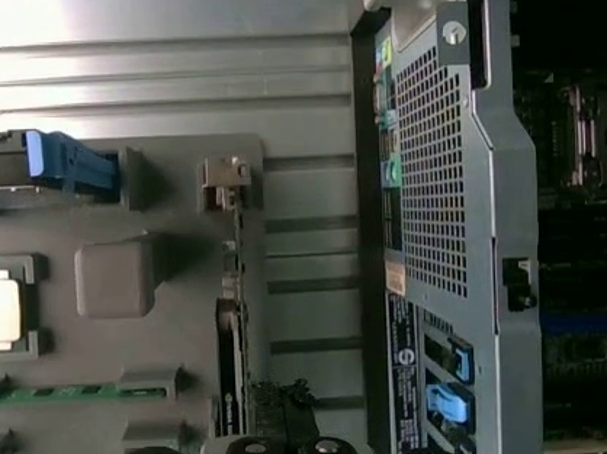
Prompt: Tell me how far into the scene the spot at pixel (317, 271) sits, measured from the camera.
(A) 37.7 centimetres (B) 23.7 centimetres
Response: (A) 37.7 centimetres

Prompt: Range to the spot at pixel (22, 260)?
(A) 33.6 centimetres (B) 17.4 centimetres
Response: (A) 33.6 centimetres

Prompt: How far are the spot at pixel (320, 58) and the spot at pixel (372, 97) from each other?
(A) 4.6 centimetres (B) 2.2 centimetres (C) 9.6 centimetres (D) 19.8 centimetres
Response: (A) 4.6 centimetres

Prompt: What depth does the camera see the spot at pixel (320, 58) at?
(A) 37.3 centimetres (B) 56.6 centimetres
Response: (A) 37.3 centimetres

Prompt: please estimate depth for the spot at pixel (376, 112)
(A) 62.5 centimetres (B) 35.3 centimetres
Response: (B) 35.3 centimetres

